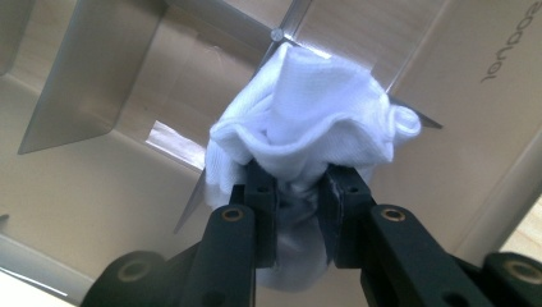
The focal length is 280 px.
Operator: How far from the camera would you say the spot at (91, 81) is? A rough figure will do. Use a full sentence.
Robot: The distance from the camera to the spot at (91, 81) is 11 centimetres.
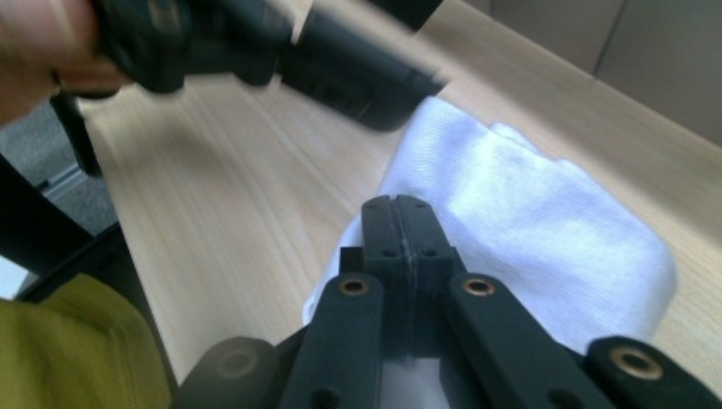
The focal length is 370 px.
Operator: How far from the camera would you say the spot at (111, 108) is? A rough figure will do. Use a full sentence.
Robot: The distance from the camera to the spot at (111, 108) is 21 centimetres.
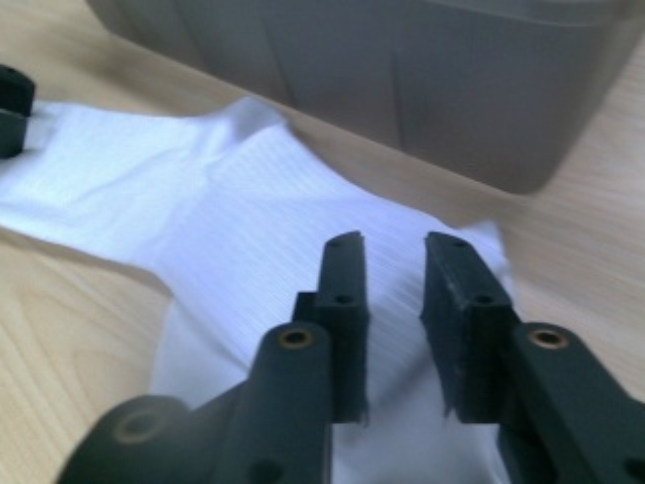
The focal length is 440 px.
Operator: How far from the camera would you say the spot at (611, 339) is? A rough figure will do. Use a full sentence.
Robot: The distance from the camera to the spot at (611, 339) is 12 centimetres.
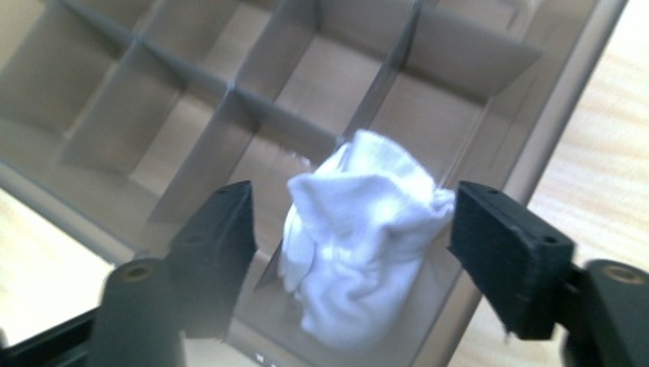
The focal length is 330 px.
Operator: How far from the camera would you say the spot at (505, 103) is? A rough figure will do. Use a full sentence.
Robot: The distance from the camera to the spot at (505, 103) is 16 centimetres.
